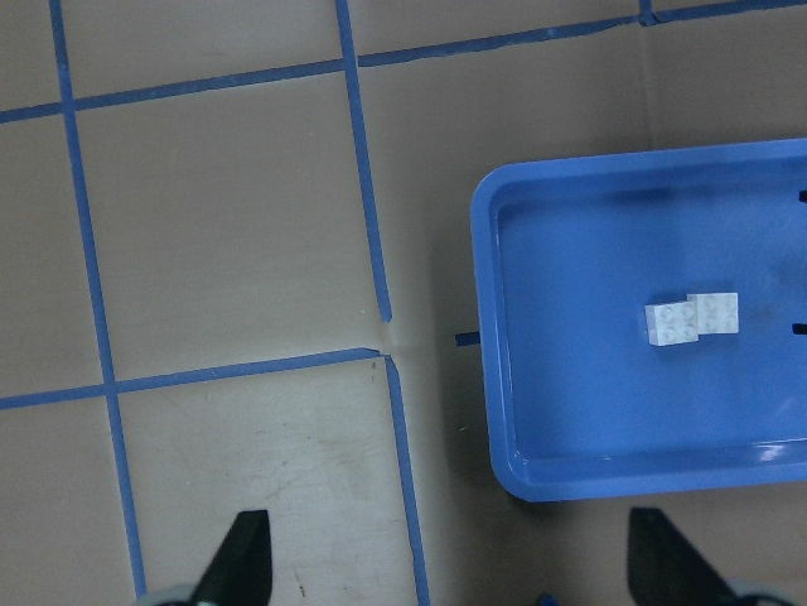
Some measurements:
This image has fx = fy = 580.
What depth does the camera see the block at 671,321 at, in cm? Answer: Roughly 46.4 cm
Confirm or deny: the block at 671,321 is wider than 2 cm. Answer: Yes
